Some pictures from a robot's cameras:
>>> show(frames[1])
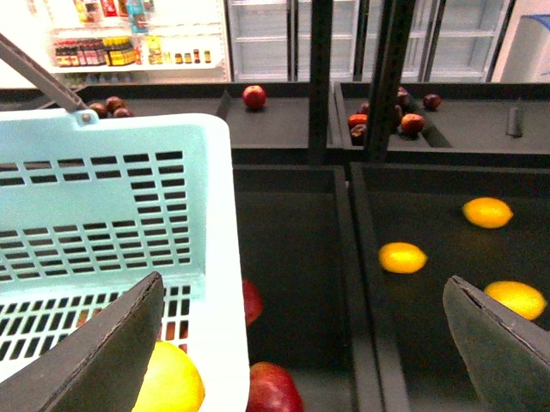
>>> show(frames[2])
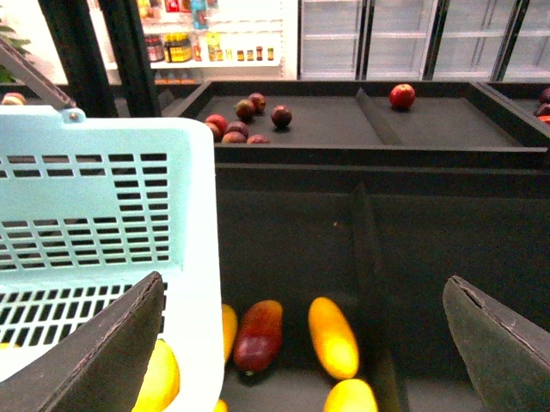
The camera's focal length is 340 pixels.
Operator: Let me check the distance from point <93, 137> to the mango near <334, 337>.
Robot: Approx. 0.391 m
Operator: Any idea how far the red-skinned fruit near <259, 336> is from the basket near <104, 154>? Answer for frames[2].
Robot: Approx. 0.304 m
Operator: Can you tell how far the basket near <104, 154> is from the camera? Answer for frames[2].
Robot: Approx. 0.329 m
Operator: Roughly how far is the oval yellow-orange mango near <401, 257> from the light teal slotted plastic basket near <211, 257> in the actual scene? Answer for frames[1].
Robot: Approx. 0.483 m
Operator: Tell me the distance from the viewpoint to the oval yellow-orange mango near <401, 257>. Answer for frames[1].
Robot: Approx. 0.609 m
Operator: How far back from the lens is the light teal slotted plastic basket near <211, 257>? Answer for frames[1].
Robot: Approx. 0.209 m
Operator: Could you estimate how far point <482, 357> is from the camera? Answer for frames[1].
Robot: Approx. 0.083 m
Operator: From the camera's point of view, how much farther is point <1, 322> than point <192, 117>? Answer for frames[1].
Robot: Approx. 0.054 m
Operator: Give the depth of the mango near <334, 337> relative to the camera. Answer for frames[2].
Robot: Approx. 0.481 m
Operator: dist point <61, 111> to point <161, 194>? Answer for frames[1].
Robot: Approx. 0.111 m
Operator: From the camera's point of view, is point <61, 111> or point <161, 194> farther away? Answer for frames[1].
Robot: Point <161, 194>
